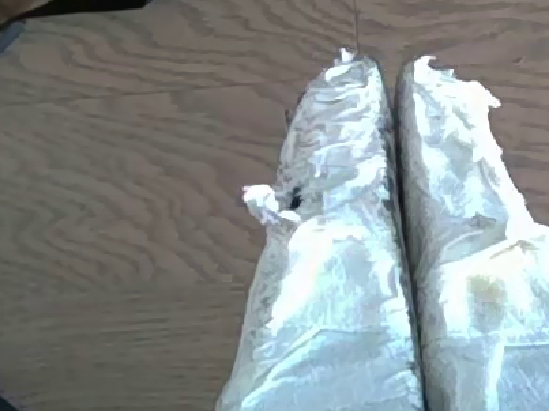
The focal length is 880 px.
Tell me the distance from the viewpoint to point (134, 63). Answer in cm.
Maybe 57.8 centimetres.
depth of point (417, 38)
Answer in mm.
Somewhere near 550 millimetres.
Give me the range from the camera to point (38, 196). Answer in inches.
Its depth is about 23.5 inches.
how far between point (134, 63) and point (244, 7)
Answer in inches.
Roughly 3.2 inches.
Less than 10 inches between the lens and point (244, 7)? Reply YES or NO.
NO
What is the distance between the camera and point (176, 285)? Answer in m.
The depth is 0.593 metres.
